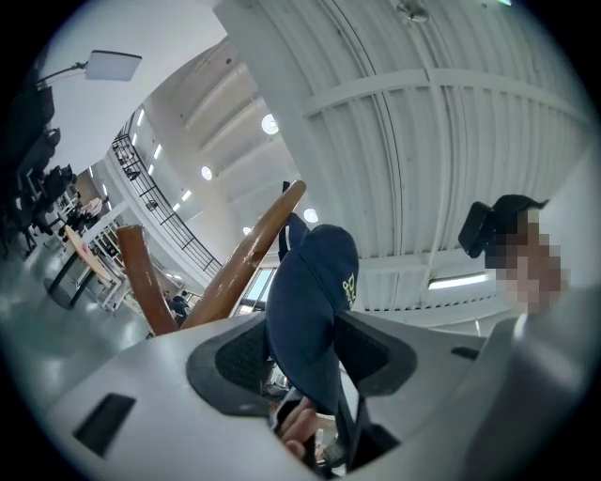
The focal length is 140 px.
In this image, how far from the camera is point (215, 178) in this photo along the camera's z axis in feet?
18.036

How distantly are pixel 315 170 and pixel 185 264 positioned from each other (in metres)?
5.995

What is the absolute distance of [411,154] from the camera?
3.282 feet

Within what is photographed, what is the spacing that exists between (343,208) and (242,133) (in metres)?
5.098

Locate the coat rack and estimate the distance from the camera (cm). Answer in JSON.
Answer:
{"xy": [247, 259], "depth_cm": 14.4}

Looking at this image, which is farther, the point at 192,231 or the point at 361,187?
the point at 192,231

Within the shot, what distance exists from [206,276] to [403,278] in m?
6.698

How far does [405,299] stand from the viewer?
98.10 inches

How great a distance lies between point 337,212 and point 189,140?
7.340 meters

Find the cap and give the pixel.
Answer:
(315, 302)

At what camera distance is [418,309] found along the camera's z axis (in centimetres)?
264.8

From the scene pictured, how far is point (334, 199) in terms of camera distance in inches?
57.02

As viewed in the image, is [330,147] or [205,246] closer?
[330,147]

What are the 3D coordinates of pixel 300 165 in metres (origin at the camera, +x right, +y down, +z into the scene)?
(-0.020, -0.704, 1.204)

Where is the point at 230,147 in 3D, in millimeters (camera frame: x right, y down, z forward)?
(-2846, -3723, 4607)

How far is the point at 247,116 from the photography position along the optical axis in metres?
3.737

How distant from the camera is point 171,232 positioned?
14.003ft

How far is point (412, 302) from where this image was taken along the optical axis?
2.497m

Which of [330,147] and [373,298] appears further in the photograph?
[373,298]
